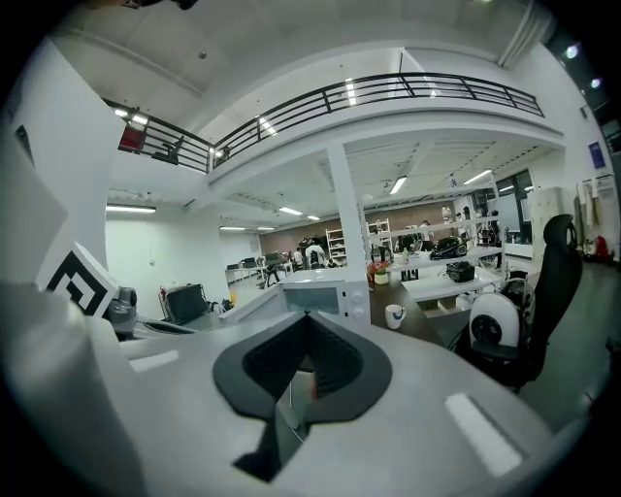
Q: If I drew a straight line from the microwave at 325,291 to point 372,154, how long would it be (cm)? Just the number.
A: 258.8
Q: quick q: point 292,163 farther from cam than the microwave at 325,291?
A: yes
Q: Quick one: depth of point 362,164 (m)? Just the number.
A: 2.539
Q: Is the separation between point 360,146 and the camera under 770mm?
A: no
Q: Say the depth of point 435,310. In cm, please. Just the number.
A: 161.8
